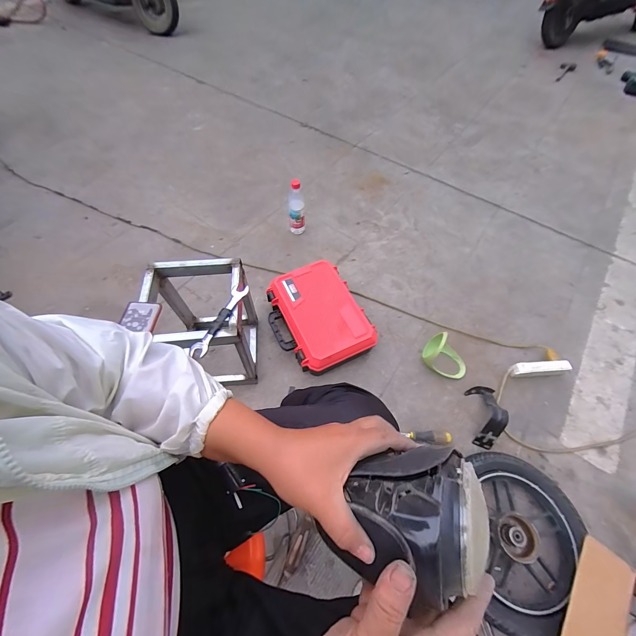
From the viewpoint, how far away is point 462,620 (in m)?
0.22

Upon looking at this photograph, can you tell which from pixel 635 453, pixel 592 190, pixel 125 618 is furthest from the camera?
pixel 592 190

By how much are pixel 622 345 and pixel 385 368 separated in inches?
34.67

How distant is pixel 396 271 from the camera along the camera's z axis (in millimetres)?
1220

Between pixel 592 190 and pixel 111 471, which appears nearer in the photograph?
pixel 111 471

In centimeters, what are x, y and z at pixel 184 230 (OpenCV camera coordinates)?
(-60.9, -40.2, 133.5)

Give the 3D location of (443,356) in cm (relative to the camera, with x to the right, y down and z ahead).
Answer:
(42.4, 13.0, 98.7)

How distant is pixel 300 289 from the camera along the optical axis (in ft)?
3.29

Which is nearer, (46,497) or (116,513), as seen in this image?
(46,497)

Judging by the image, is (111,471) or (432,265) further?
(432,265)

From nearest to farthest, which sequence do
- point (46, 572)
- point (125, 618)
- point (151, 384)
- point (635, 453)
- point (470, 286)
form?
point (46, 572), point (125, 618), point (151, 384), point (635, 453), point (470, 286)

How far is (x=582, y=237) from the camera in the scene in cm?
135.0

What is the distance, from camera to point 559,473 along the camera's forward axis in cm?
83.5

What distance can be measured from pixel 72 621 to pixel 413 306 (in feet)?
3.64

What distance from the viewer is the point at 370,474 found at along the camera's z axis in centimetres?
25.4

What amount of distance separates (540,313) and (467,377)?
0.45 m

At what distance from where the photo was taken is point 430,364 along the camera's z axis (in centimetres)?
97.3

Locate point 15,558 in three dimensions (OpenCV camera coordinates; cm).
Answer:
(-16.5, 13.2, 15.9)

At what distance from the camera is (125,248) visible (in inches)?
48.28

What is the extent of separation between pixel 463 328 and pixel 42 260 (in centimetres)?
169.2

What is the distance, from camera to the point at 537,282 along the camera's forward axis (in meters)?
1.21

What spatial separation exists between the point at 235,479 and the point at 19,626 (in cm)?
22.8

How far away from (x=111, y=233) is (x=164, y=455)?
4.413ft
